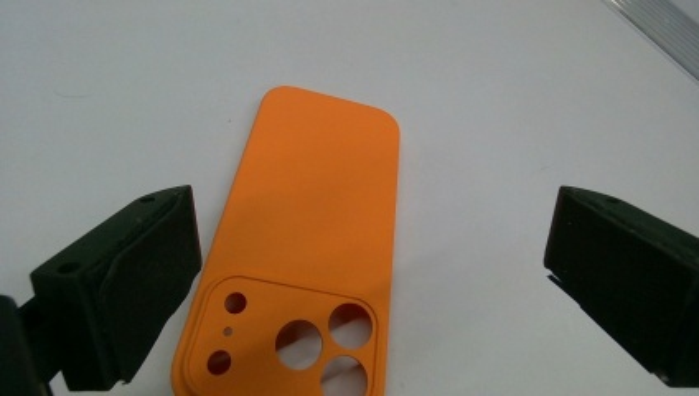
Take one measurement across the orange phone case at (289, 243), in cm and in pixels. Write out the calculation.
Physical size ≈ 7.6 cm
Endpoints: (214, 239), (393, 250)
Apparent size = √((393 − 214)² + (250 − 239)²) = 179 px
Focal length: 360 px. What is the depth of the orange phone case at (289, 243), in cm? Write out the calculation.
Depth = focal length × physical size / apparent size = 360 × 7.6 / 179 = 15.3 cm
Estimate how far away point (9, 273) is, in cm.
13.1
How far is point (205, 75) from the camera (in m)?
0.197
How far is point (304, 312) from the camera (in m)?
0.135
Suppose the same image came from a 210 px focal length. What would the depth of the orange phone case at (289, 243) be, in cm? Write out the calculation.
Depth = focal length × physical size / apparent size = 210 × 7.6 / 179 = 8.9 cm
